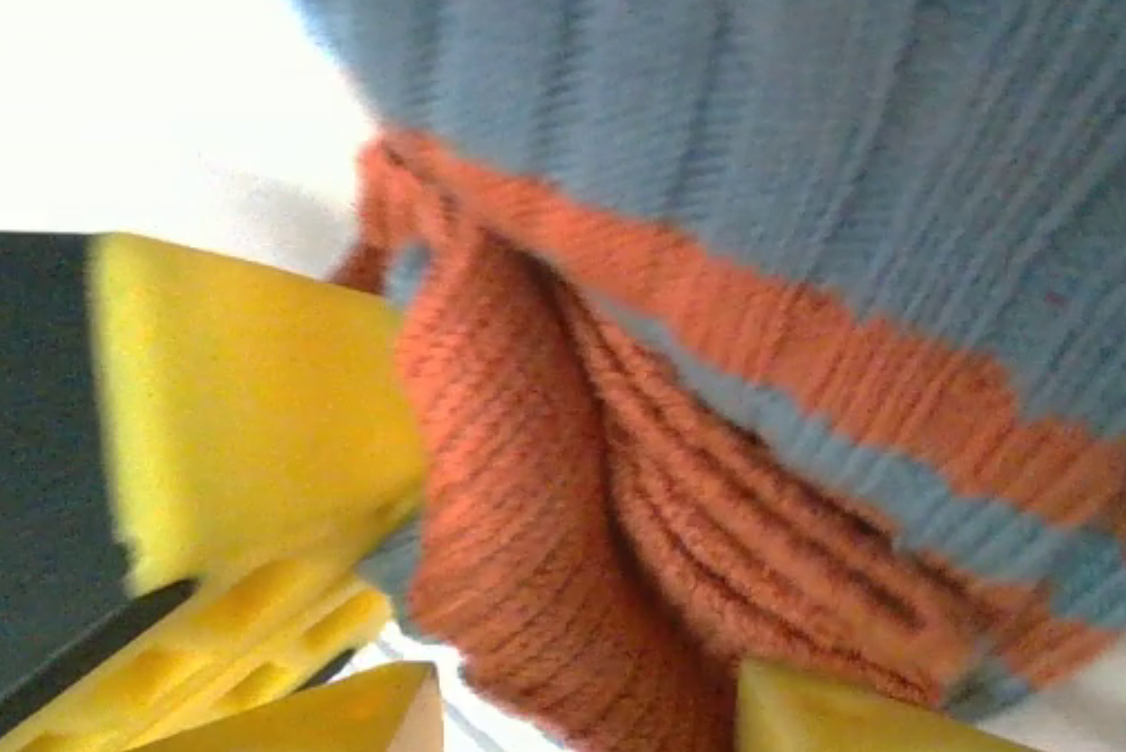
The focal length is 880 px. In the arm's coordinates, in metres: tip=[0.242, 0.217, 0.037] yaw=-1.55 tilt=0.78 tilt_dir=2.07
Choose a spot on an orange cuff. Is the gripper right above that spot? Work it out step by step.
Orange cuff: pixel (540, 525)
Going straight down, the gripper lands at: (590, 703)
Offset right in the picture ≈ -0.011 m
Offset up in the picture ≈ 0.019 m
Picture right, in the arm's axes = (cos(yaw), sin(yaw)) = (cos(-1.55), sin(-1.55)) = (0.021, -1.000)
Picture up, in the arm's axes = (-sin(yaw), cos(yaw)) = (1.000, 0.021)
Move = offset right * picture right + offset up * picture up = -0.011 * (0.021, -1.000) + 0.019 * (1.000, 0.021) = (0.019, 0.011) m
New position = tip + move = (0.242, 0.217) + (0.019, 0.011) = (0.261, 0.228) m
Distance to move = sqrt(0.019^2 + 0.011^2) = 0.022 m
Lined up (within 0.02 m)? 0.022 >= 0.02, so no
